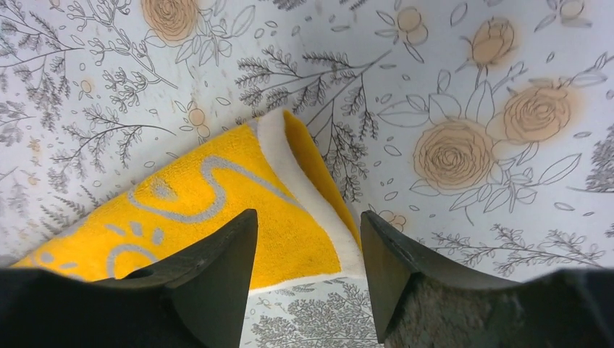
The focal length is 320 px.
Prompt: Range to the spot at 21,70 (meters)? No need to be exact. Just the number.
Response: 0.24

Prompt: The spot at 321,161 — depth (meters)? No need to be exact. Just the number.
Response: 0.18

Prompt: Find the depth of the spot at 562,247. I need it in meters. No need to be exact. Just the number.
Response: 0.17

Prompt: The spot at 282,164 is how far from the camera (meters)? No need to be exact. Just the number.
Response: 0.17

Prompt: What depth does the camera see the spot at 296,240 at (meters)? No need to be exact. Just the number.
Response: 0.20

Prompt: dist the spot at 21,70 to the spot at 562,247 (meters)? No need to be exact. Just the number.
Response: 0.38

